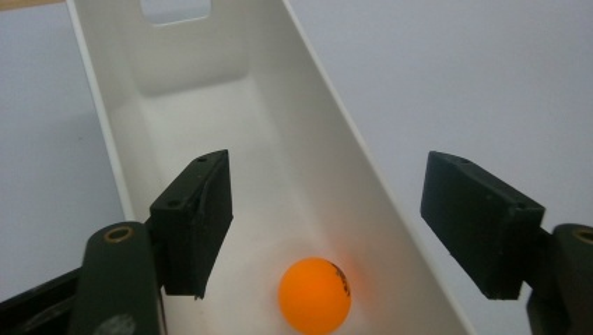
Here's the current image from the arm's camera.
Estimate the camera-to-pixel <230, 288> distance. 19.0cm
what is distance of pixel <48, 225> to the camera 19.4cm
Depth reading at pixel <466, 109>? 27.6cm
